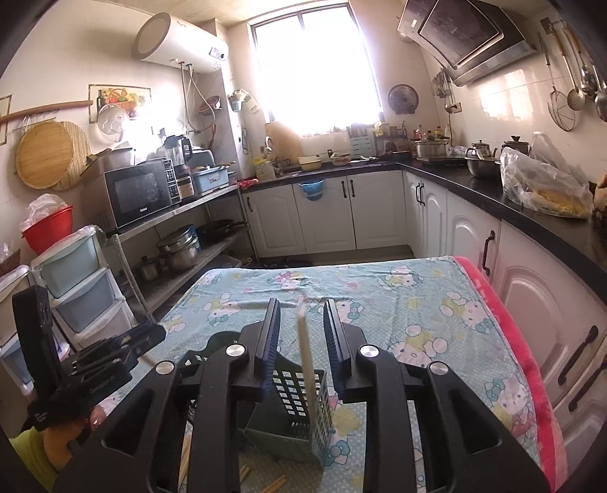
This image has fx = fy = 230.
Tell me by how much the point at (250, 118) is farther from the camera than the point at (383, 341). Answer in meters. Tell me briefly.
It's 1.70 m farther away.
The point at (468, 255): more than 0.3 m from the lens or not?
Yes
The point at (468, 255) and the point at (159, 215): distance in meters? Tell me briefly.
Around 1.33 m.
Which of the two, the point at (159, 215) or the point at (270, 157), is further from the camera? Tell me briefly.
I think the point at (270, 157).
For this image, determine the depth of the point at (199, 79). Answer in meters. Tell me briefly.
1.64 m, roughly.
What's the z-distance of the point at (404, 236) from the camera in meters? Tell me briefly.
Depth: 1.69 m.
Estimate the true distance between the point at (250, 118) and the point at (199, 79). Answer in meters. Tell me briefly.
Around 0.70 m.
how far apart the point at (404, 236) and the point at (383, 341)
Answer in meters. Tell me briefly.
They're about 1.51 m apart.
